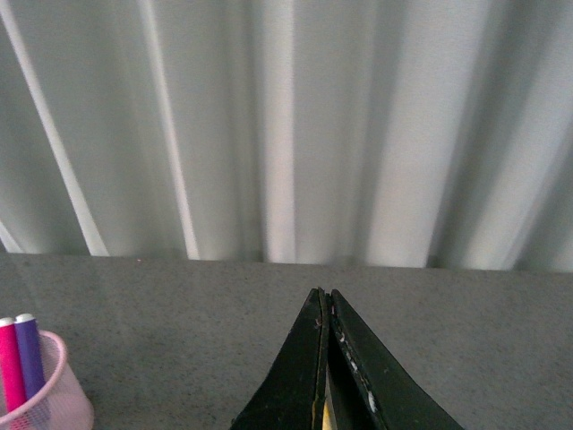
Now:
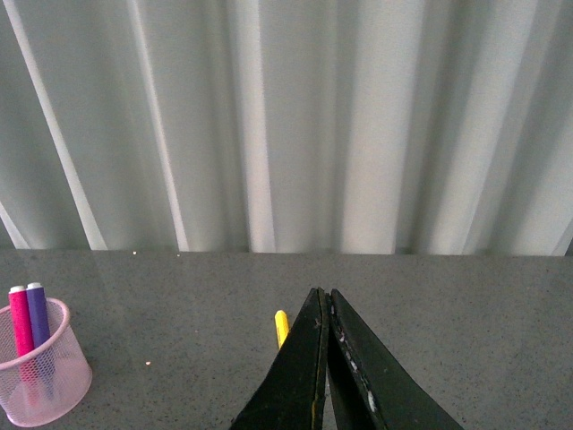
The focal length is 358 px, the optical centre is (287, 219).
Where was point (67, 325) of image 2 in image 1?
[65, 367]
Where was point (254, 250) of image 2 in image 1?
[272, 260]
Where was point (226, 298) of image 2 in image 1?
[243, 319]
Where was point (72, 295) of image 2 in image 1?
[71, 311]
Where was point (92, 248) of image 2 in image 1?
[92, 254]
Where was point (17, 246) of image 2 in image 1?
[9, 250]
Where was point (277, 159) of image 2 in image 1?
[302, 162]
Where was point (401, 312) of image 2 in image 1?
[441, 339]
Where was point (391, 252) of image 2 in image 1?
[423, 265]
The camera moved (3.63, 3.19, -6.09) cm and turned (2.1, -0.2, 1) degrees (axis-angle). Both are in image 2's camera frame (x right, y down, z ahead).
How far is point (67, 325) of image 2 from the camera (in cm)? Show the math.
Same point in image 1: (65, 367)
Lens distortion: small
Corrected for the turn = (65, 367) rotated by (-2.1, 0.2, -1) degrees = (66, 386)
Shift in y = 386 - 325 = 61 px
Pixels from centre = 386 - 219 = 167 px
Depth = (focal length * move down - pixels from centre * move ahead) / shift = (358 * 3.19 - 167 * (-6.09)) / 61 = (1142.02 - (-1017.03)) / 61 = 2159.05 / 61 = 35.4 cm
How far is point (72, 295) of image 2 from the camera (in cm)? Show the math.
Same point in image 1: (71, 311)
Lens distortion: small
Corrected for the turn = (71, 311) rotated by (-2.1, 0.2, -1) degrees = (72, 329)
Shift in y = 329 - 295 = 34 px
Pixels from centre = 329 - 219 = 110 px
Depth = (focal length * move down - pixels from centre * move ahead) / shift = (358 * 3.19 - 110 * (-6.09)) / 34 = (1142.02 - (-669.9)) / 34 = 1811.92 / 34 = 53.3 cm
